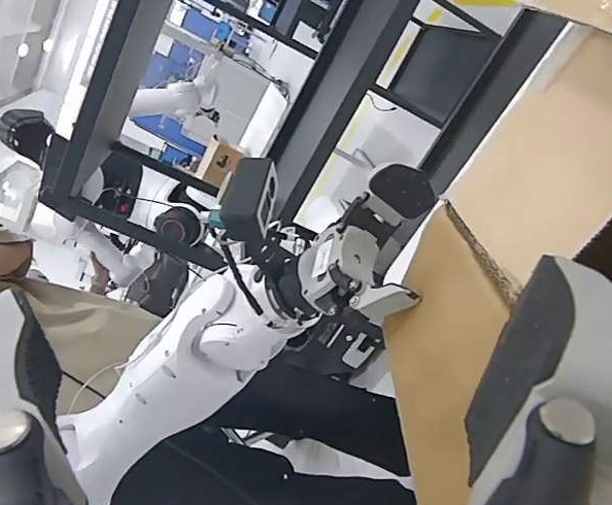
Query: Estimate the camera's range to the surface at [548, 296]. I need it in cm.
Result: 9.3 cm.
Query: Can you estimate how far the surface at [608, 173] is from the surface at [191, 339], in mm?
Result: 386 mm.
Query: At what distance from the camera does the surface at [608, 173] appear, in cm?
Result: 23.9 cm.
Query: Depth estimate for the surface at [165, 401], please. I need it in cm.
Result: 53.1 cm.
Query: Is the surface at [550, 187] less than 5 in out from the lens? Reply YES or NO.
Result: NO.
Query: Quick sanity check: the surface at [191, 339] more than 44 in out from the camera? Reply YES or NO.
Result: NO.
